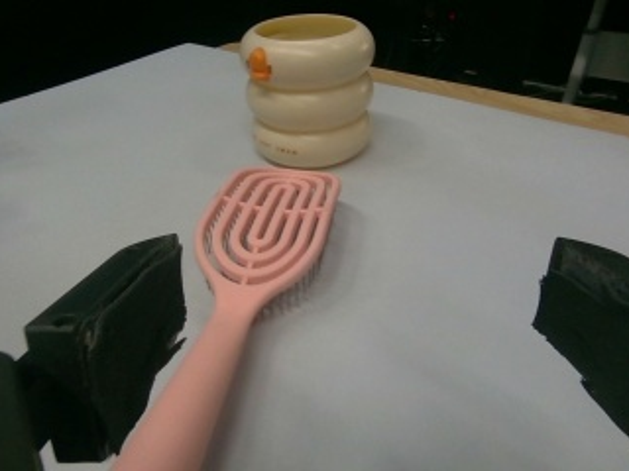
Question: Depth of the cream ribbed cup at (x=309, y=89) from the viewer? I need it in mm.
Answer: 303

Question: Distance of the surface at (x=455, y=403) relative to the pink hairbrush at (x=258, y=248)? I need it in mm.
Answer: 122

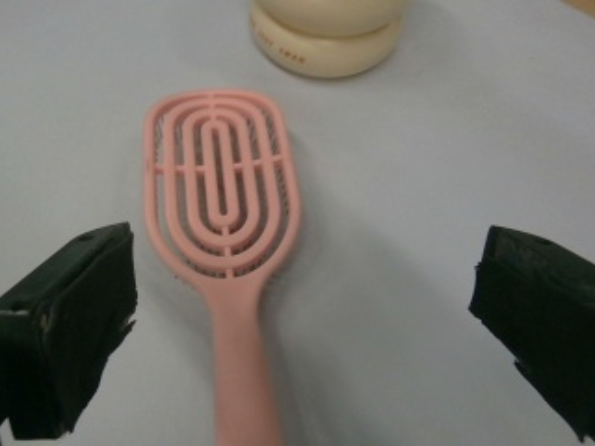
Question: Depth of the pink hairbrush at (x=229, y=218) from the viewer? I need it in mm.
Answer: 184

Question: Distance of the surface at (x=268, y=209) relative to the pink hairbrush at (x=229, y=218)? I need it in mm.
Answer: 19

